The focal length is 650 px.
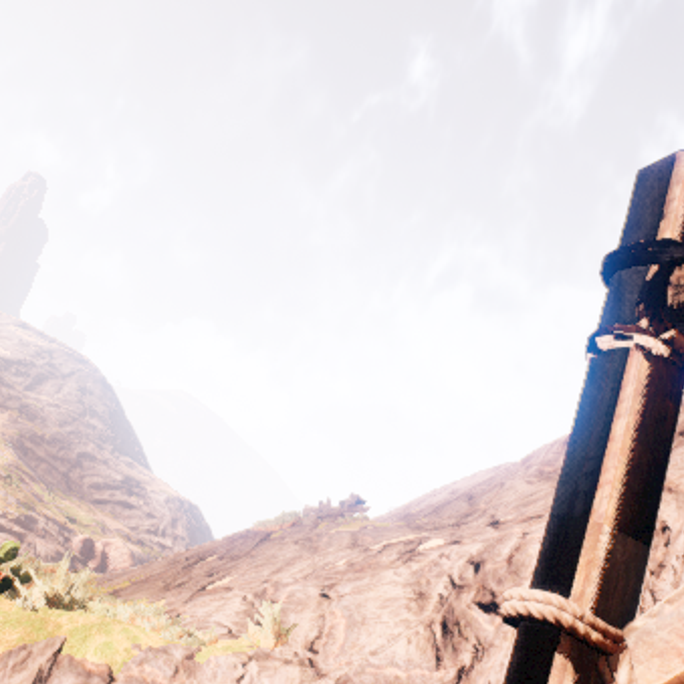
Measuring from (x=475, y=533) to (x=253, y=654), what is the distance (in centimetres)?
332

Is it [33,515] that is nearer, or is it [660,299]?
[660,299]

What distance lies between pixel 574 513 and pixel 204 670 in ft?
11.0

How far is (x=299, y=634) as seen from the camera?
5.23 m

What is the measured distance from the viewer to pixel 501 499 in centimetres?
971

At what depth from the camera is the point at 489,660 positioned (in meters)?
4.97

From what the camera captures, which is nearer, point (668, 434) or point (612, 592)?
point (612, 592)

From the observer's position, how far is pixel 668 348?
208 centimetres

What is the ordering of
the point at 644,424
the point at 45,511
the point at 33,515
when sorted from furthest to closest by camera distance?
the point at 45,511 > the point at 33,515 > the point at 644,424

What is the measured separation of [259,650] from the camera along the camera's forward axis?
15.9ft

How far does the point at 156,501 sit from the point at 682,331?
66392 millimetres

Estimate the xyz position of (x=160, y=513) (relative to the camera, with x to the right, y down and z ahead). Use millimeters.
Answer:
(-18051, 16992, 61476)

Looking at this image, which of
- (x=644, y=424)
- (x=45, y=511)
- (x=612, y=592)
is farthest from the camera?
(x=45, y=511)

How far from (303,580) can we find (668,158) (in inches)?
216

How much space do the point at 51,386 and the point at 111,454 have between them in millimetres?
10323

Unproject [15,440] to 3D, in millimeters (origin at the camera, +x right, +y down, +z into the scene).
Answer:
(-27713, 8454, 51803)

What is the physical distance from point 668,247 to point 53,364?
264ft

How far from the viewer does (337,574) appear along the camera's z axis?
6609 millimetres

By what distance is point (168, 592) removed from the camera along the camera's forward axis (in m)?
7.84

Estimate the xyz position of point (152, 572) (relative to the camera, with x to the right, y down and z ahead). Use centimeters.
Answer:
(-309, 373, 1006)

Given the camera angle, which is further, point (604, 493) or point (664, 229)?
point (664, 229)

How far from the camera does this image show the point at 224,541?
37.1 ft

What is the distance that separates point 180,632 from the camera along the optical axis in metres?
4.84
